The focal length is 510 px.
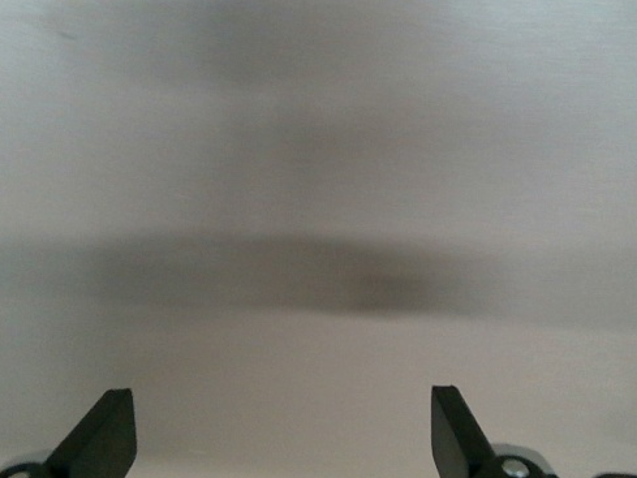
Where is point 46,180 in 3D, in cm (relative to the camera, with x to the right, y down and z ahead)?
(-12.6, -2.7, 23.0)

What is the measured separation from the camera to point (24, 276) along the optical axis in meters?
0.254

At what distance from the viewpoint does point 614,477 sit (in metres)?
0.102

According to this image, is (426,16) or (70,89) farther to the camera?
(70,89)

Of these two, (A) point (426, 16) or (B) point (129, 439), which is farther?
(A) point (426, 16)

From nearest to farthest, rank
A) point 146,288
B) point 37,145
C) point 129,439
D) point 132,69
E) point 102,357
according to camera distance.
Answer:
point 129,439, point 132,69, point 37,145, point 146,288, point 102,357

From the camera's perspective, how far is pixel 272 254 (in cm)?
22.8

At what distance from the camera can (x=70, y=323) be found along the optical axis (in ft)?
0.858

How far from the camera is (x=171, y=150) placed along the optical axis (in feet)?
0.703

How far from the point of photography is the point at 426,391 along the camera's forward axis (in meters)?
0.245

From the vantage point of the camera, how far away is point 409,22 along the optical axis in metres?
0.180

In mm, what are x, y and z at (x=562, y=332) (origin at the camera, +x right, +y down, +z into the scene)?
(106, 41, 222)

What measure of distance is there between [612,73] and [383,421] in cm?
18.5

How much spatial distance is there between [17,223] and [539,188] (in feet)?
0.778

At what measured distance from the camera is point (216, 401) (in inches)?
10.53

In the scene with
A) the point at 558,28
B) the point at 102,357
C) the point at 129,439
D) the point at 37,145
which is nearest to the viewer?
the point at 129,439

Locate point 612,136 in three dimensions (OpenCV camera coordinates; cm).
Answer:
(11.0, -3.8, 18.5)

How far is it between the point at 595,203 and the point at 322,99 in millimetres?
115

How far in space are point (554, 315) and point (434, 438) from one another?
10.1cm

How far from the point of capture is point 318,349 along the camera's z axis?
244mm

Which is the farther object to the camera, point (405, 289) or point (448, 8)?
point (405, 289)

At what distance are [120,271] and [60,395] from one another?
9.5 cm

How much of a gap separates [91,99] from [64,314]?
0.377 ft
